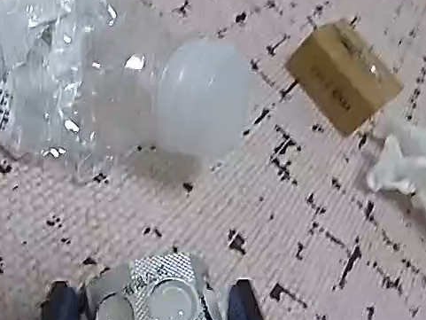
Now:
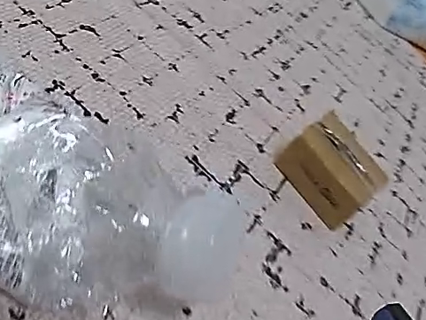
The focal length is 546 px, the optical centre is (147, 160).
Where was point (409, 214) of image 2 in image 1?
hidden
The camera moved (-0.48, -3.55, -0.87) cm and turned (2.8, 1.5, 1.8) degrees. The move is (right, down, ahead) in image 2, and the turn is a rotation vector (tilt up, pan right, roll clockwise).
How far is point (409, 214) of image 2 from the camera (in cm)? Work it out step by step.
In image 1: hidden, so can't triangulate
Estimated depth ≈ 30.1 cm
